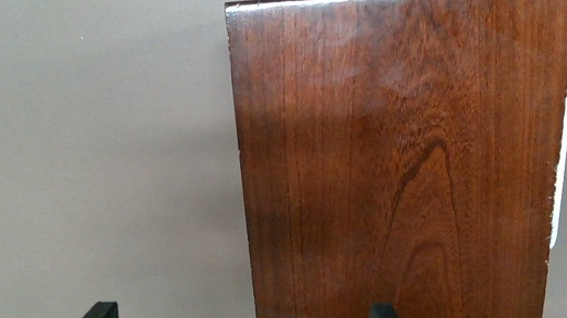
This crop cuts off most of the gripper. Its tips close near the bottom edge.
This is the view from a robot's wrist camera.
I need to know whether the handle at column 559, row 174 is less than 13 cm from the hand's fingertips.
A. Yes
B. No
B
